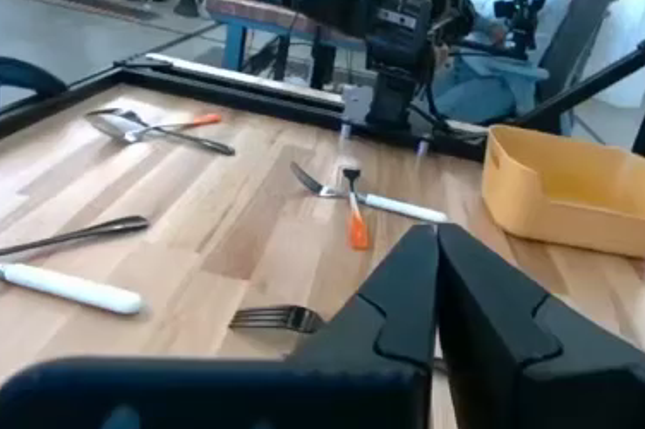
<question>How far should you strafe to line up with the white handle @ 64,285 in mm? Roughly is fine. Tell me briefly.</question>
<answer>Probably 215 mm to the left.</answer>
<question>From this vantage point, how far off is the white handle @ 64,285 in mm? Roughly is fine. Tell me briefly.</question>
<answer>I'd estimate 347 mm.</answer>
